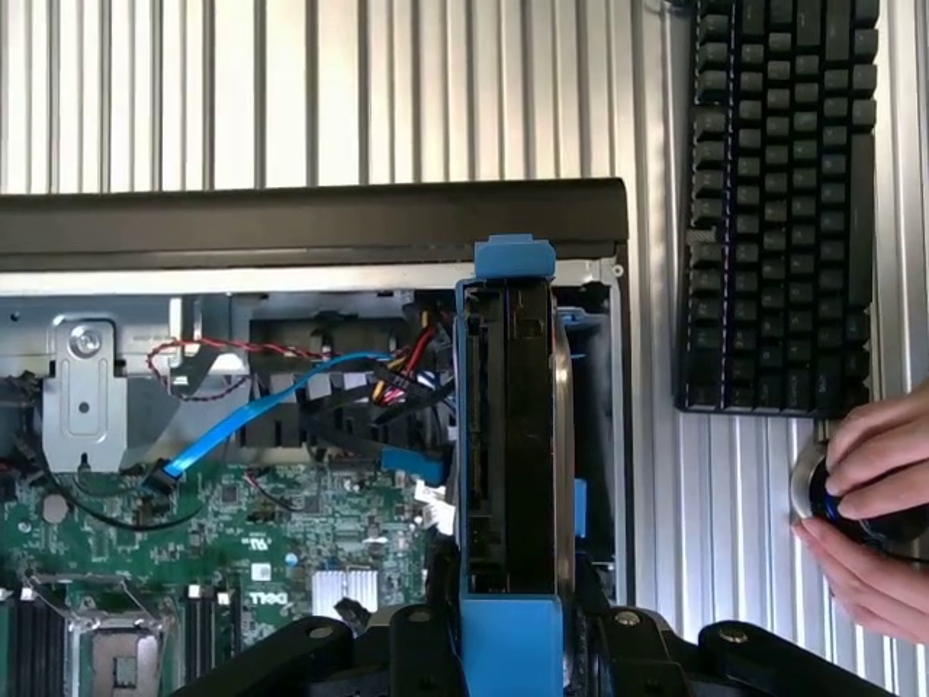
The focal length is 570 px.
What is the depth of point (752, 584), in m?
0.403
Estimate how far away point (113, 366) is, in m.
0.321
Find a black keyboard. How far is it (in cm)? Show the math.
Location: (778, 238)
Edges: (689, 202), (872, 210)
Size in pixels = √((872 - 689)² + (210 - 202)²) = 183 px
Physical size ≈ 12.0 cm
Distance from the camera = focal length × physical size / size in pixels = 570 × 12.0 / 183 = 37.4 cm
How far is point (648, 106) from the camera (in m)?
0.415
